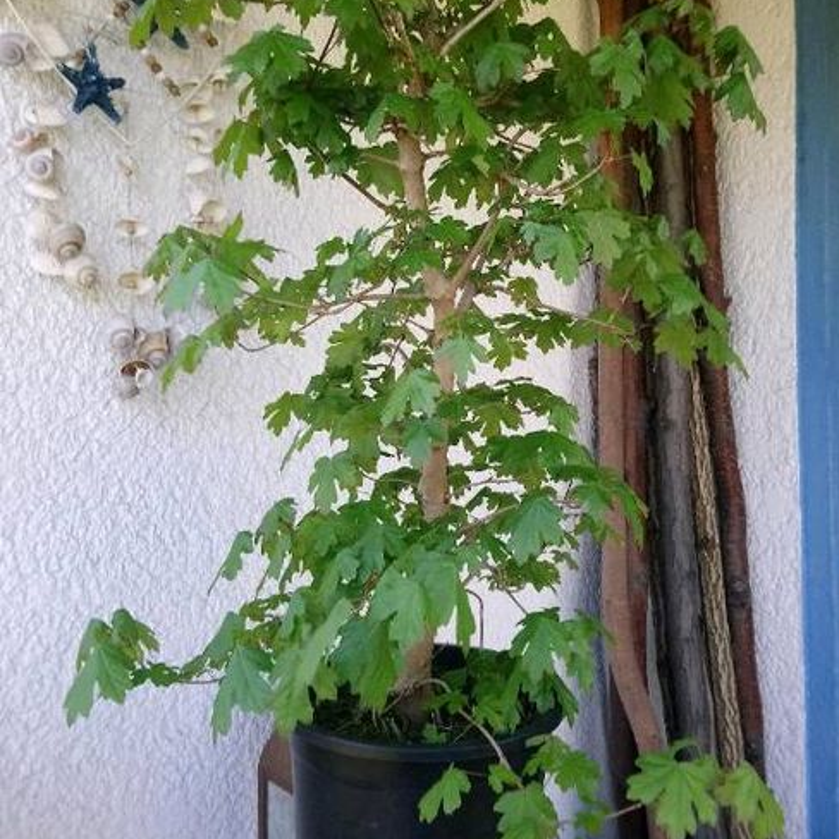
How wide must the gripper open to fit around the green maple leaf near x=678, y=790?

82 millimeters.

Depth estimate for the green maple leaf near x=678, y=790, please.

1115 millimeters.

